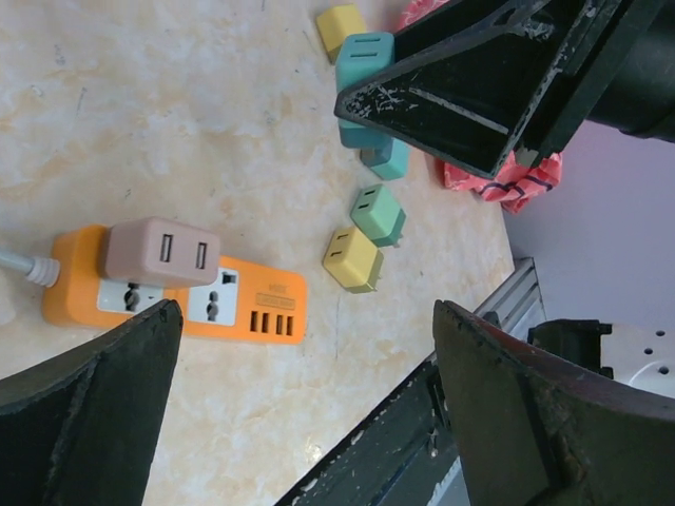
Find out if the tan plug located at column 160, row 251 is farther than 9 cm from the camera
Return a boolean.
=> True
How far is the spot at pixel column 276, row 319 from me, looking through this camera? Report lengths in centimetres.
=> 29.5
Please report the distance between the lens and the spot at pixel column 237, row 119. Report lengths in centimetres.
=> 32.8
